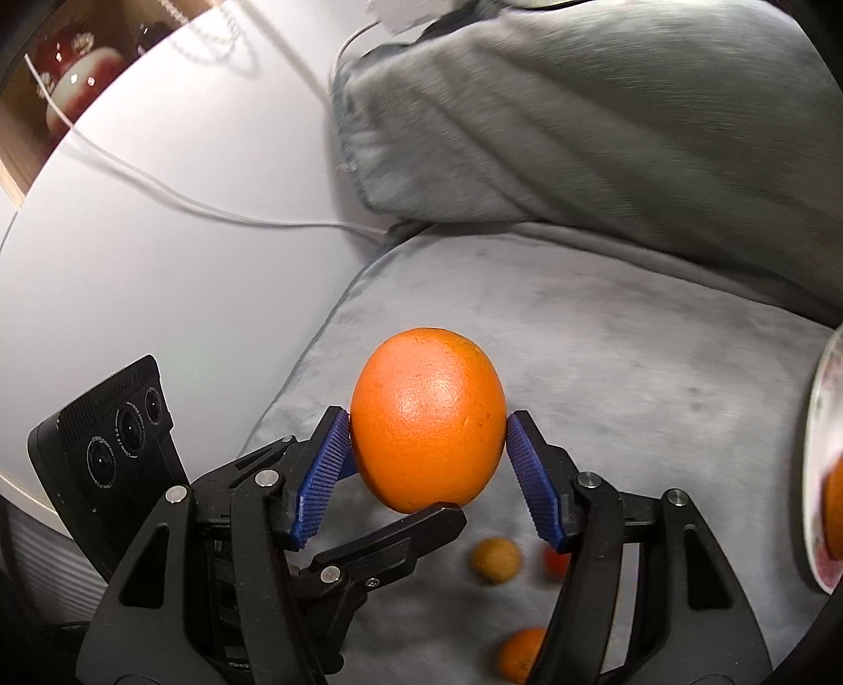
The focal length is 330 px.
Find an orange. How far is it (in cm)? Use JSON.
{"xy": [428, 405], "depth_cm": 10.2}
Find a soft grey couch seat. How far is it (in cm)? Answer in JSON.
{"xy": [663, 381], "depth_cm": 16.1}
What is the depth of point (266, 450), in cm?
16.9
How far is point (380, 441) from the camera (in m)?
0.104
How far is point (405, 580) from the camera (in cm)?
16.8
